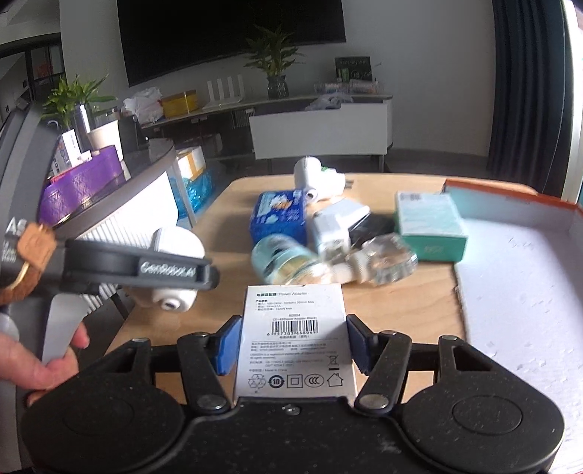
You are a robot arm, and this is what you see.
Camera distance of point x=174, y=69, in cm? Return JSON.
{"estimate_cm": 125.6}

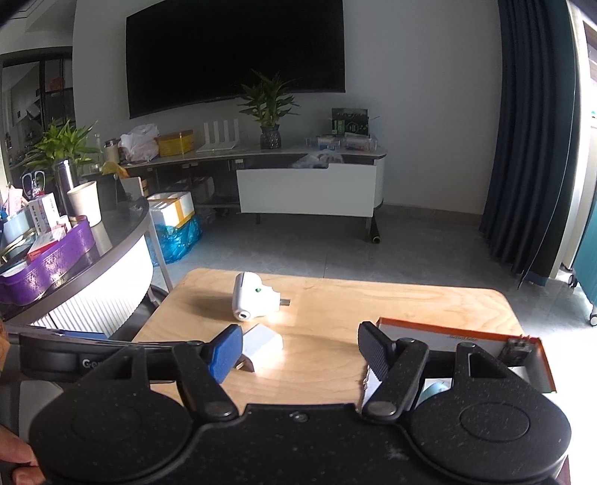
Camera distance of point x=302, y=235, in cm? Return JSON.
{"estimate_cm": 134.0}

